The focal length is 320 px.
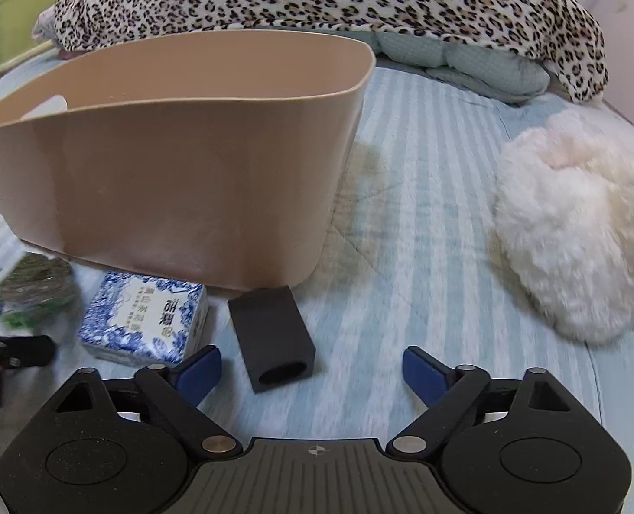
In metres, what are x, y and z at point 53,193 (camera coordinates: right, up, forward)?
(-0.137, 0.036, 0.126)

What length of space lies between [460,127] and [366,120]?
0.475ft

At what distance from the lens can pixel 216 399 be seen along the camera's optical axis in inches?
5.57

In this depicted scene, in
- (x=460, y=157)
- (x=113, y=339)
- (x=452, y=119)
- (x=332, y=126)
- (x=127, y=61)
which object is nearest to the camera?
(x=332, y=126)

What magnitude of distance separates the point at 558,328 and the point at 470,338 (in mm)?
83

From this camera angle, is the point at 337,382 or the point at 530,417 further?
the point at 337,382

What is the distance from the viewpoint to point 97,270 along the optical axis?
179mm

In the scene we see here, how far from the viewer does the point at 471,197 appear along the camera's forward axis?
270 millimetres

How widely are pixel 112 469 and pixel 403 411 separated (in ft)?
0.451

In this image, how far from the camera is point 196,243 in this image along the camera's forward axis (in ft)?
0.472

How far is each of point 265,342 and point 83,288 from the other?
13.3cm

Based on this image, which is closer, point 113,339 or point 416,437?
point 416,437

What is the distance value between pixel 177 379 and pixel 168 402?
2.7cm

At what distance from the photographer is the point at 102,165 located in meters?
0.110

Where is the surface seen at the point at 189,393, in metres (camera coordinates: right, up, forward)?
(-0.045, -0.048, 0.100)

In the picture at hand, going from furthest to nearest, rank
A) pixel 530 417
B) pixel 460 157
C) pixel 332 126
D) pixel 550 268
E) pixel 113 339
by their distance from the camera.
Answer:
pixel 460 157 > pixel 550 268 > pixel 113 339 > pixel 332 126 > pixel 530 417

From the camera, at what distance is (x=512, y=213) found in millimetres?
171

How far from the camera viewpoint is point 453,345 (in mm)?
171

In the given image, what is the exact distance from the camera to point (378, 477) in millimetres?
47

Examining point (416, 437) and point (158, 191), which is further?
point (158, 191)

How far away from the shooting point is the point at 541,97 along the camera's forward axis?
514mm

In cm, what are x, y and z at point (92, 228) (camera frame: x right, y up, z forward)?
(-12.0, 1.7, 14.4)

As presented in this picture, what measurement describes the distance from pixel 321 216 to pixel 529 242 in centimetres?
12.5
